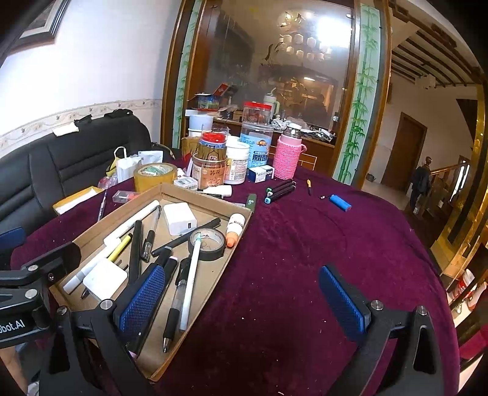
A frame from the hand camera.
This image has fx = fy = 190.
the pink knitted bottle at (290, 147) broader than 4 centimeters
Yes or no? Yes
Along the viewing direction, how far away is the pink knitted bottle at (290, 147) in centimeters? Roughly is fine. 54 centimeters.
